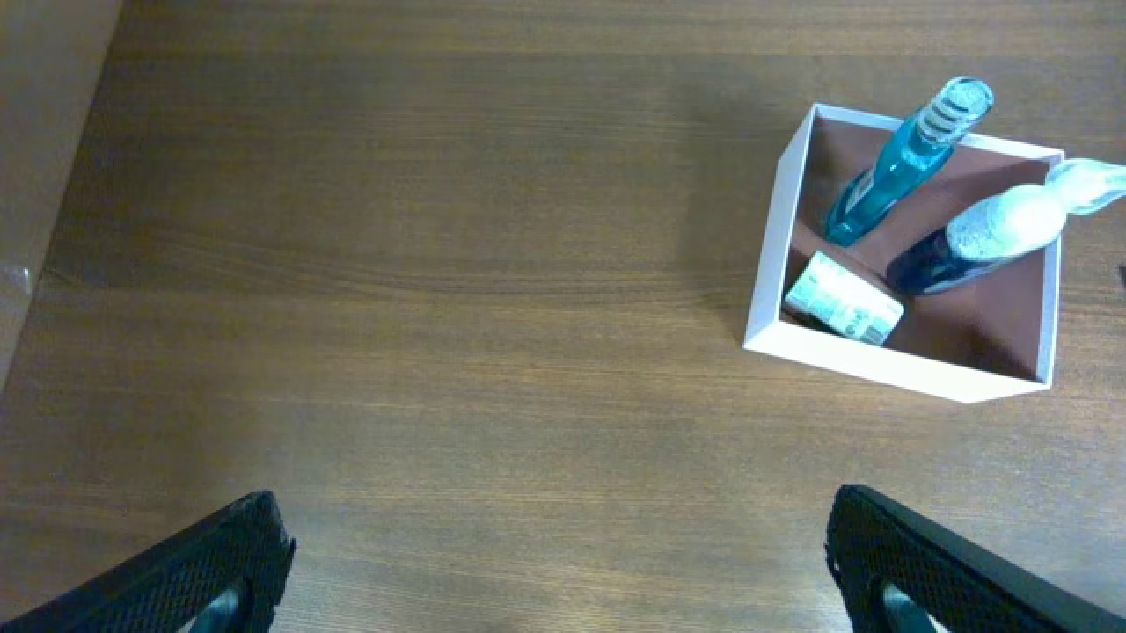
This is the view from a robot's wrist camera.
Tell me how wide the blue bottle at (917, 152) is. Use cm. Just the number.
4
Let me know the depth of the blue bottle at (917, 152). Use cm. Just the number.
40
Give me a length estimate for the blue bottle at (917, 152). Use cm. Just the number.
17
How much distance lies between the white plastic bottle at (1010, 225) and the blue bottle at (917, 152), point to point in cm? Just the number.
8
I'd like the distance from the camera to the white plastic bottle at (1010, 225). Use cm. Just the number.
39
